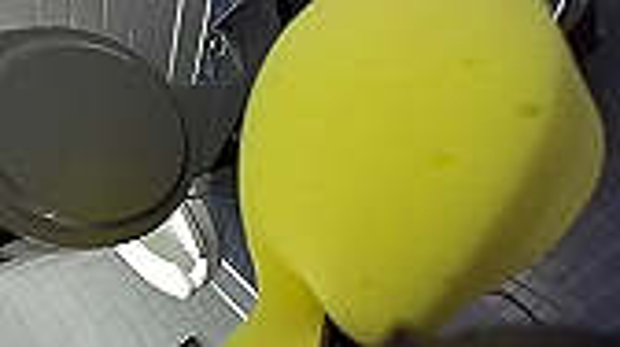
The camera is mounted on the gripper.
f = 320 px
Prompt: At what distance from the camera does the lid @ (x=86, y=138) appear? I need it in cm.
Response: approximately 17.0 centimetres

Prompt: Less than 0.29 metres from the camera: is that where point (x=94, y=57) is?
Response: yes

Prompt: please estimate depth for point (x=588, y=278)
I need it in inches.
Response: approximately 26.9 inches

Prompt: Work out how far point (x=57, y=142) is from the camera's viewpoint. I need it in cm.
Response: approximately 16.1 centimetres

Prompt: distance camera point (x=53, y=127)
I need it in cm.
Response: approximately 16.1 centimetres

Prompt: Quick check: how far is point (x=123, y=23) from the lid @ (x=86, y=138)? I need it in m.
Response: approximately 1.179 metres

